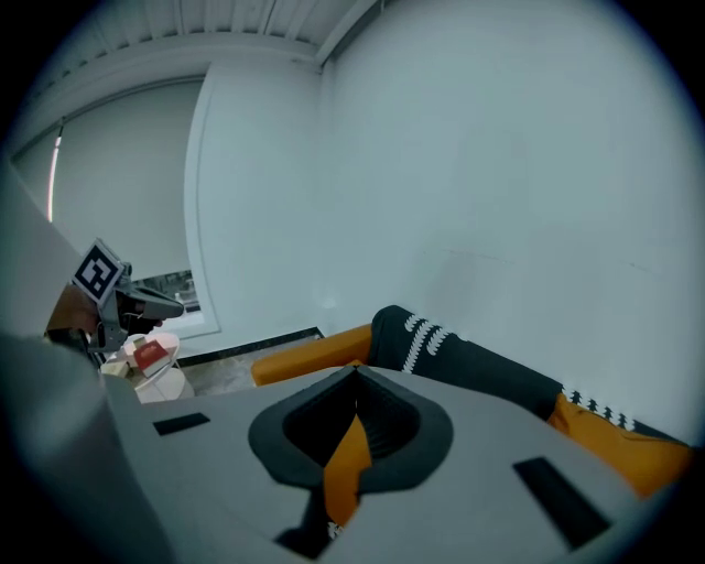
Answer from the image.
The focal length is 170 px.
### Ranking the spot at [293, 321] and the spot at [375, 249] by distance from the camera, which comes out farther?
spot at [293, 321]

### What is the distance between the camera and the spot at [440, 220]? Give it in cm. Leave out the unit.
53

### Would the spot at [401, 286] be more than 130 centimetres from the camera in this shot?
no

### Seen from the camera, which is farther off, the spot at [340, 335] or the spot at [212, 365]?
spot at [212, 365]

### Say the depth of the spot at [413, 142]. Give it in cm. Leave out the unit.
53

### Roughly how far is the spot at [340, 335] from the spot at [212, 365] in the actual scene? Give it in cm. Leave out the unit.
113

